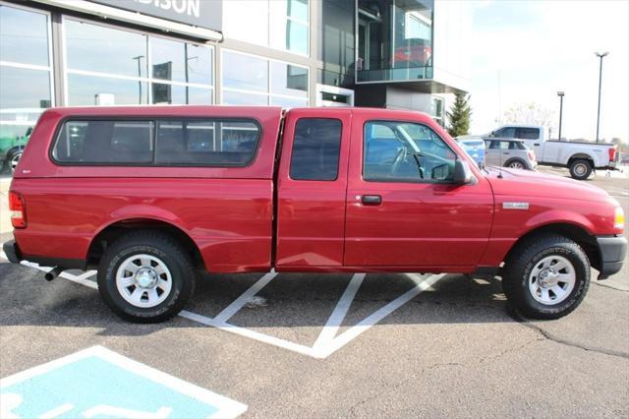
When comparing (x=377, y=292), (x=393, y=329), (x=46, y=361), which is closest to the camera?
(x=46, y=361)

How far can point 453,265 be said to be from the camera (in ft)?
15.0

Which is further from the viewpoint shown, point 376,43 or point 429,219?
point 376,43

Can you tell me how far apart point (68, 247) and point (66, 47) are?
29.9 feet

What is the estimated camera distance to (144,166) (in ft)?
14.2

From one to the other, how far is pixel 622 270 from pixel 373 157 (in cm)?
429

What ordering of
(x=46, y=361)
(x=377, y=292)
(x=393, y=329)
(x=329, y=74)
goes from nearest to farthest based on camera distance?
(x=46, y=361), (x=393, y=329), (x=377, y=292), (x=329, y=74)

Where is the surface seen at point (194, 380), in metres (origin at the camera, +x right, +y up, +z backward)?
(-0.81, -1.15, -3.40)

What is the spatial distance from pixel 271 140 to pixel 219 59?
12.2 meters

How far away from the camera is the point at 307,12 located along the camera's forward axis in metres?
19.5

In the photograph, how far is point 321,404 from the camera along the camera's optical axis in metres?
3.12

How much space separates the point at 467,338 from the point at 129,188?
121 inches

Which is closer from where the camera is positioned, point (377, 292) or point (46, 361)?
point (46, 361)

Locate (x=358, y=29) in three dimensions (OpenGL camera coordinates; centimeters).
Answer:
(218, 901, -2519)

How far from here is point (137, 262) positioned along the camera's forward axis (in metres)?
4.40

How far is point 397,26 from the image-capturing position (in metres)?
25.3

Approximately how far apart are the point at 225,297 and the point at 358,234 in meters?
1.65

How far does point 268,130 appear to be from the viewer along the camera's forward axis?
439 centimetres

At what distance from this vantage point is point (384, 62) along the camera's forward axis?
25.3 meters

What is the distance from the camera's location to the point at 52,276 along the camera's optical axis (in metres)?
4.45

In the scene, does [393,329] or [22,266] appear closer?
[393,329]

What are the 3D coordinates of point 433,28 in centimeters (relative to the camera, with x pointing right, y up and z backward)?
(591, 898, -2497)

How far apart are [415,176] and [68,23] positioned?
10.6m
